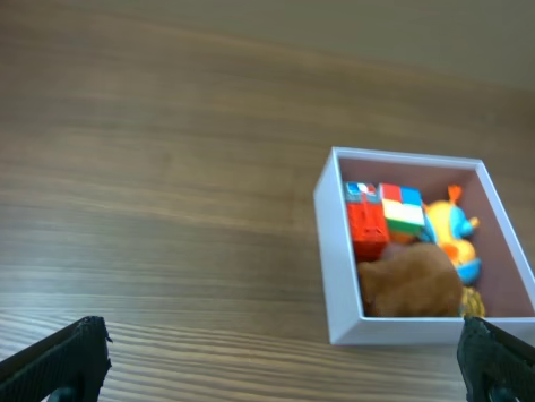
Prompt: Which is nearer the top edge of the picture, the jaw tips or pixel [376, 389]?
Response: the jaw tips

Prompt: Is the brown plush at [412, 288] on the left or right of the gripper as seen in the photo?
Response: right

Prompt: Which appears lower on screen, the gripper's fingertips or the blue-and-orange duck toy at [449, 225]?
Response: the gripper's fingertips

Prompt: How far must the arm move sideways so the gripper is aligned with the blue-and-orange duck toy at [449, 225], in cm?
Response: 19.5 cm to the right

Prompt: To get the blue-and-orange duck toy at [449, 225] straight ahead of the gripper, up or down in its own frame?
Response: down

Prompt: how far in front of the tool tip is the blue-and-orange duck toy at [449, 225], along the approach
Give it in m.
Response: 0.310 m

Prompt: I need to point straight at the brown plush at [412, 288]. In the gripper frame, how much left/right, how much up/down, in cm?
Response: 12.1 cm to the right and 15.3 cm down

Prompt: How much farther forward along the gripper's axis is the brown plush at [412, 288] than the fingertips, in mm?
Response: 209 mm

